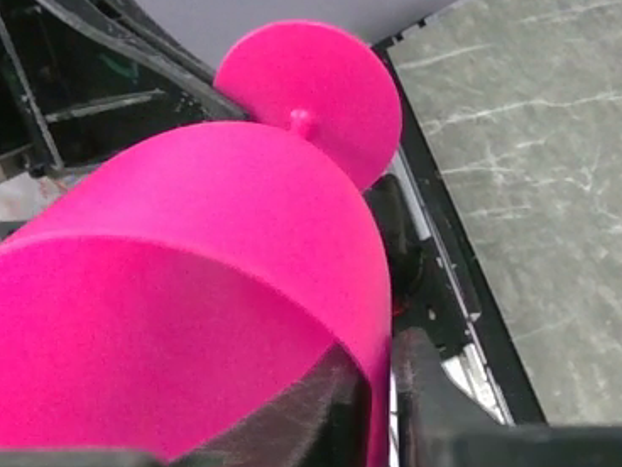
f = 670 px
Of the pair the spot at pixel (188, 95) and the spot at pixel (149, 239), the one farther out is the spot at pixel (188, 95).
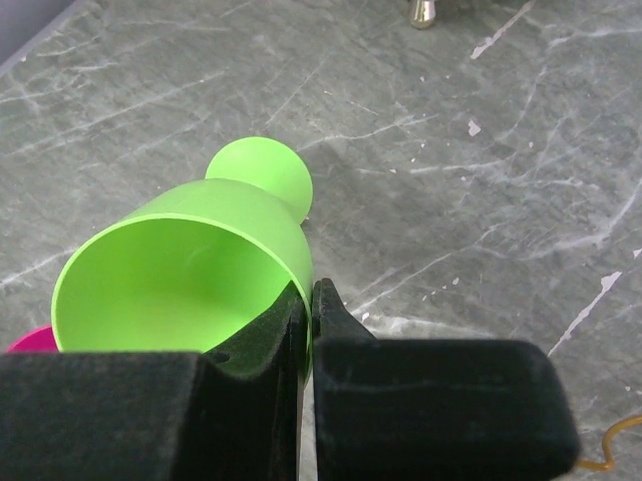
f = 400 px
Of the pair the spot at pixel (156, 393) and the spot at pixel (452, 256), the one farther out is the spot at pixel (452, 256).
